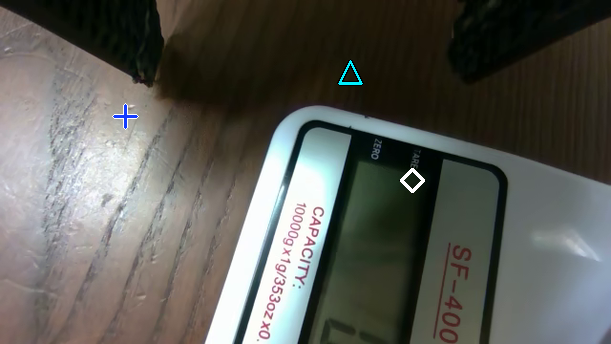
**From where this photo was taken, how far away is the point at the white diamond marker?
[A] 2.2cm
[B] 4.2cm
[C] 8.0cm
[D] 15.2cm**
C

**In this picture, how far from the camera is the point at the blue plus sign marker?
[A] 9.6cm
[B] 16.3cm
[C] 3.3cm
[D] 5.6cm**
A

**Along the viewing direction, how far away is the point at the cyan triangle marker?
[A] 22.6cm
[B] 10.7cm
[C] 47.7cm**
B

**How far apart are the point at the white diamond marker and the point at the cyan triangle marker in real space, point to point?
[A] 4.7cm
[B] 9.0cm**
A

